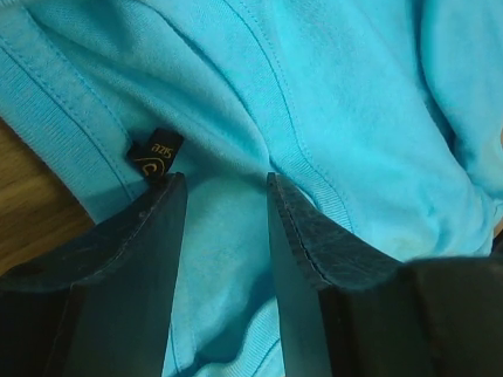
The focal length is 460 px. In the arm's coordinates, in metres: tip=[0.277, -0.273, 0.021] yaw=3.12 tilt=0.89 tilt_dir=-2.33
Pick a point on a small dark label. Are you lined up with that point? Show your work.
Small dark label: pixel (153, 157)
Going straight down, the gripper lands at: (216, 178)
Offset right in the image: about -0.024 m
Offset up in the image: about 0.014 m
Image right, in the arm's axes = (cos(yaw), sin(yaw)) = (cos(3.12), sin(3.12)) = (-1.000, 0.022)
Image up, in the arm's axes = (-sin(yaw), cos(yaw)) = (-0.022, -1.000)
Move = offset right * image right + offset up * image up = -0.024 * (-1.000, 0.022) + 0.014 * (-0.022, -1.000) = (0.024, -0.015) m
Target = tip + move = (0.277, -0.273) + (0.024, -0.015) = (0.301, -0.288) m
Distance to move = sqrt(0.024^2 + (-0.015)^2) = 0.028 m
Lined up (within 0.02 m)? 0.028 >= 0.02, so no
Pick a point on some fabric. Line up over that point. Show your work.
Fabric: pixel (325, 13)
Going straight down, the gripper lands at: (216, 178)
Offset right in the image: about 0.048 m
Offset up in the image: about 0.052 m
Image right, in the arm's axes = (cos(yaw), sin(yaw)) = (cos(3.12), sin(3.12)) = (-1.000, 0.022)
Image up, in the arm's axes = (-sin(yaw), cos(yaw)) = (-0.022, -1.000)
Move = offset right * image right + offset up * image up = 0.048 * (-1.000, 0.022) + 0.052 * (-0.022, -1.000) = (-0.049, -0.051) m
Target = tip + move = (0.277, -0.273) + (-0.049, -0.051) = (0.228, -0.324) m
Distance to move = sqrt((-0.049)^2 + (-0.051)^2) = 0.071 m
Lined up to begin with (within 0.02 m)? 0.071 >= 0.02, so no
